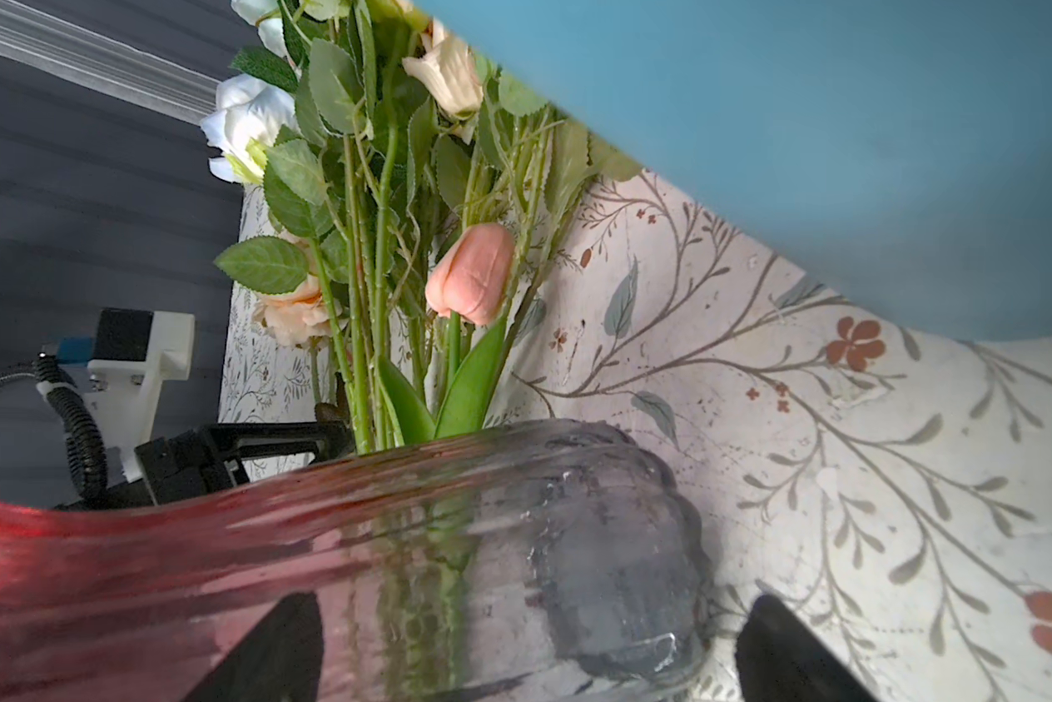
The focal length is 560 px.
The true width of the pink flower at (473, 268) is 3 cm.
By my estimate, the pink flower at (473, 268) is 25 cm from the camera.
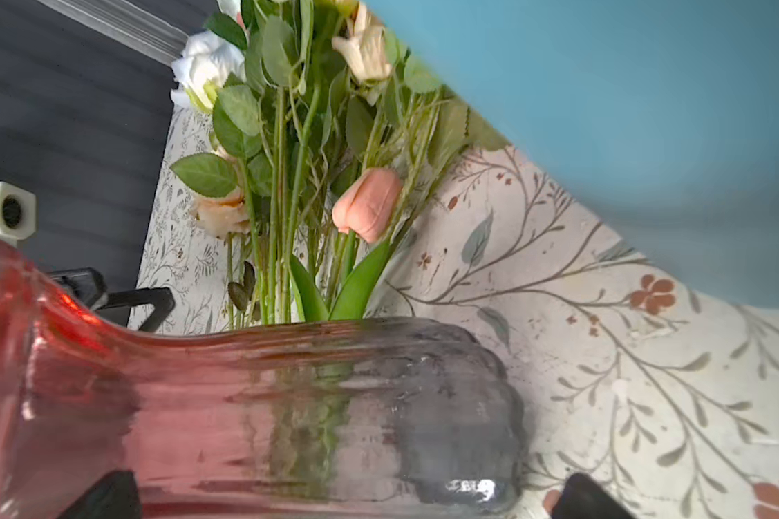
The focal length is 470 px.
By my estimate, the vase at (332, 441) is 16 cm from the camera.
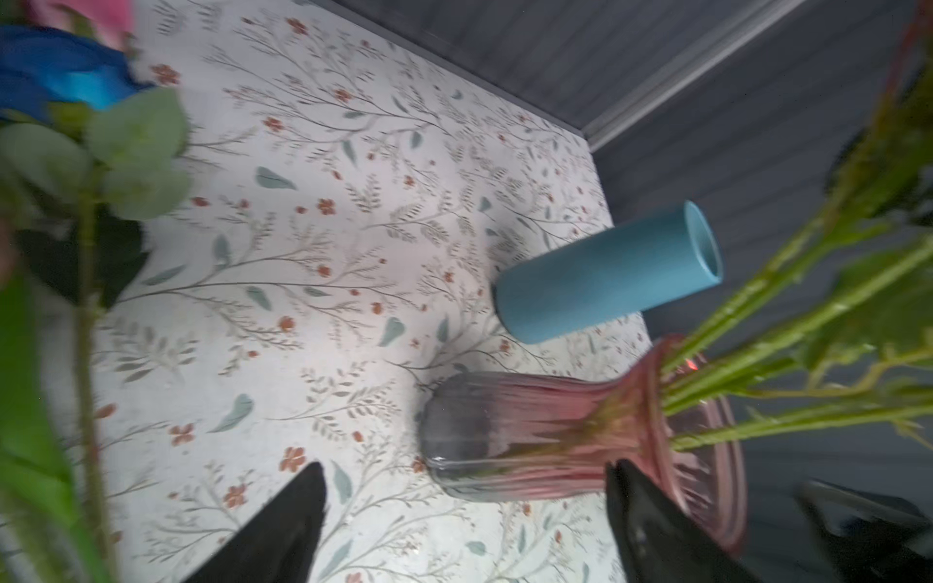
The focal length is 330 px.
By my estimate, the stem at (98, 511) is 17 cm from the camera.
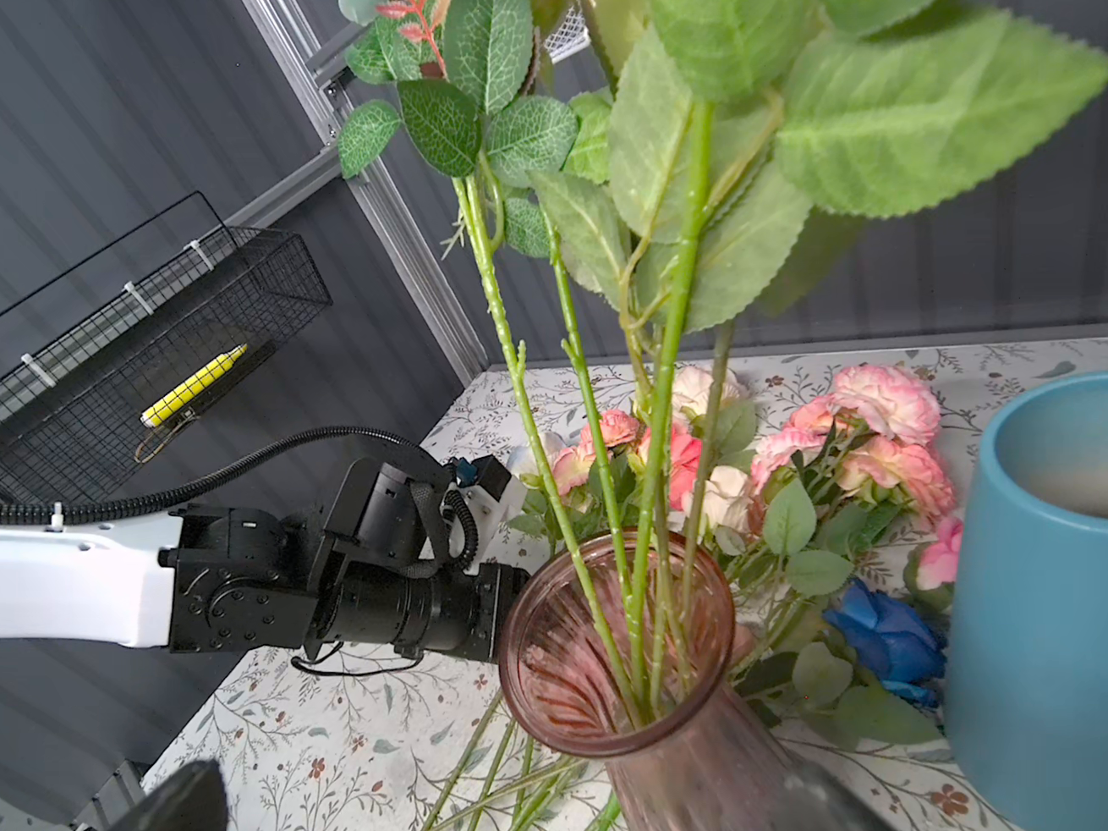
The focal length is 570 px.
By my estimate, the dark blue rose at (890, 635) is 33 cm from the camera.
